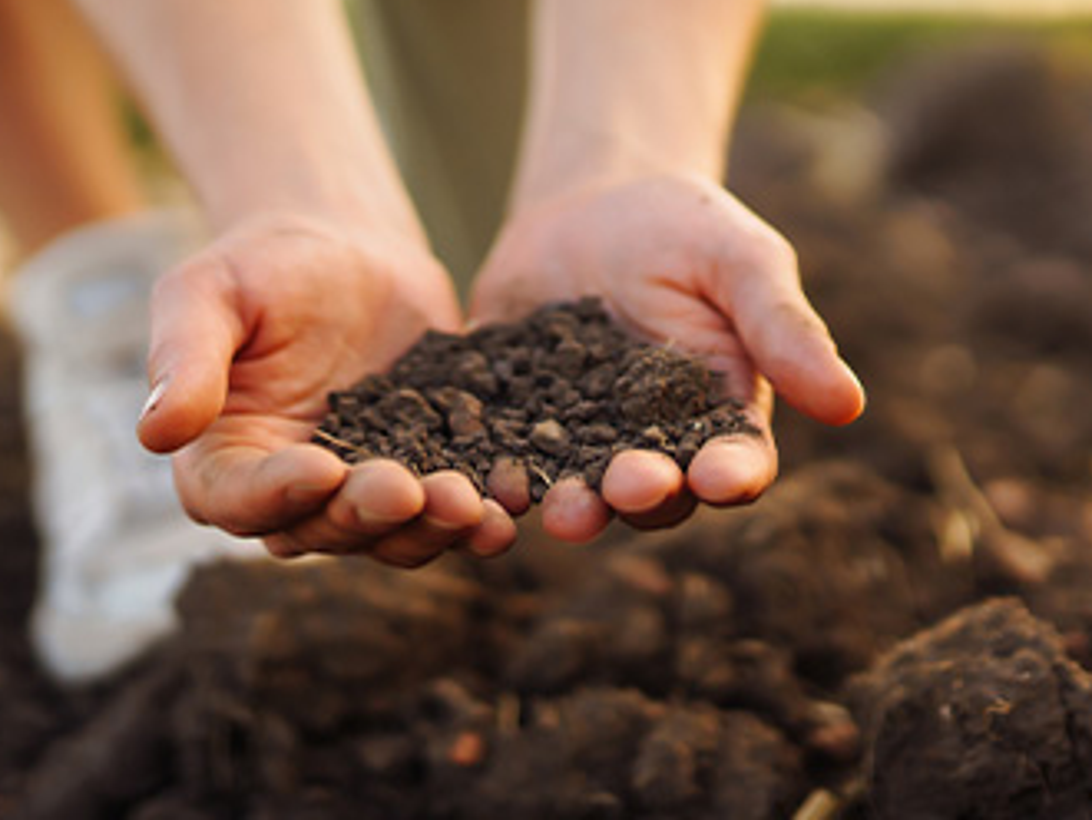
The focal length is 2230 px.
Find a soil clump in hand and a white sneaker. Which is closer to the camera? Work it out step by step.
Soil clump in hand: at (531, 401), depth ≈ 69.6 cm
White sneaker: at (100, 451), depth ≈ 92.2 cm
Comparison: 69.6 < 92.2
Closer to the camera: soil clump in hand
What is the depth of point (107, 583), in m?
0.88
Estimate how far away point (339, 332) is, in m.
0.71
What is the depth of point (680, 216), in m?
0.71
